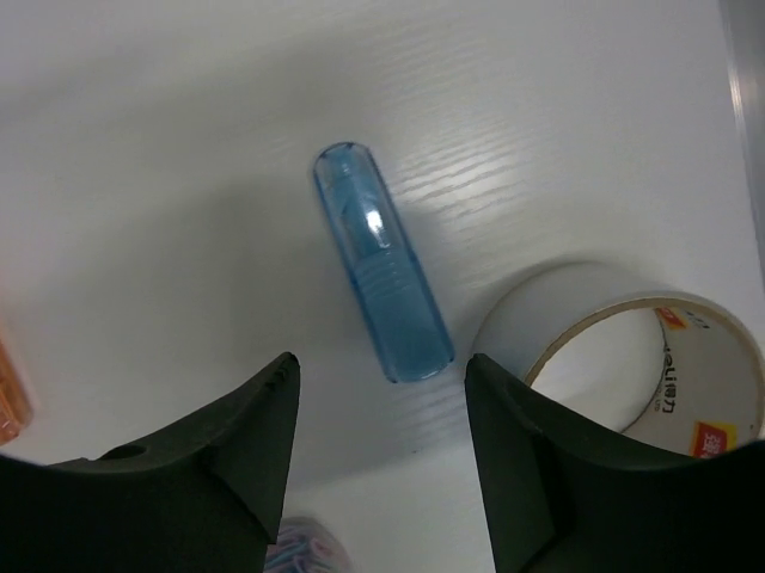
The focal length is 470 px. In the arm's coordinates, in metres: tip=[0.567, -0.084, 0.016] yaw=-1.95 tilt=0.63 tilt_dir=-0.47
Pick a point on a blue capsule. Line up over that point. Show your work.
Blue capsule: at (383, 281)
Where the gripper would land: (378, 341)
Offset right in the image ≈ 0.002 m
Offset up in the image ≈ 0.022 m
Image right, in the arm's axes = (cos(yaw), sin(yaw)) = (cos(-1.95), sin(-1.95)) = (-0.370, -0.929)
Image up, in the arm's axes = (-sin(yaw), cos(yaw)) = (0.929, -0.370)
Move = offset right * image right + offset up * image up = 0.002 * (-0.370, -0.929) + 0.022 * (0.929, -0.370) = (0.020, -0.010) m
Target = tip + move = (0.567, -0.084) + (0.020, -0.010) = (0.587, -0.094) m
Length of the move = sqrt(0.020^2 + (-0.010)^2) = 0.022 m
Lined up already (within 0.02 m)? 0.022 >= 0.02, so no
